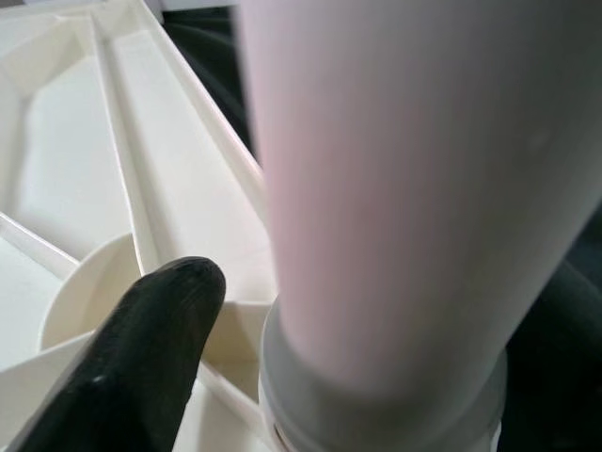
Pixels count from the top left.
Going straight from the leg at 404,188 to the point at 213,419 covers 8.8 cm.
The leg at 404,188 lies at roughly 5.6 cm from the camera.
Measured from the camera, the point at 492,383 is 6.6 cm away.
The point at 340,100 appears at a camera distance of 6.1 cm.
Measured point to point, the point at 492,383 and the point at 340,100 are 5.5 cm apart.
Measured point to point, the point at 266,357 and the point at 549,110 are 6.5 cm apart.
